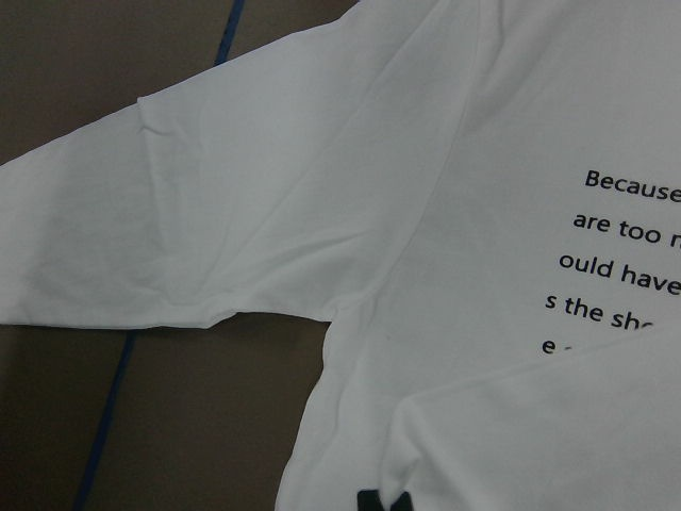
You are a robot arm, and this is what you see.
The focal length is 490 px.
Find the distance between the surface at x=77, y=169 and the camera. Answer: around 41.0 centimetres
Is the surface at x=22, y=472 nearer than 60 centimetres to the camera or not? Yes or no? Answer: yes
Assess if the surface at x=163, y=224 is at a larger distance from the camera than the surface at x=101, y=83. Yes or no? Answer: no
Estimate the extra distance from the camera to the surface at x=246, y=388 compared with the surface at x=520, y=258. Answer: around 4.6 centimetres
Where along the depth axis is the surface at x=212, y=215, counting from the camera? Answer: around 35.0 centimetres
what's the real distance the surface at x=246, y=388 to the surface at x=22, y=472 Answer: around 20.2 centimetres
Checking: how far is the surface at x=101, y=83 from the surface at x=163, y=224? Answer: around 15.5 centimetres
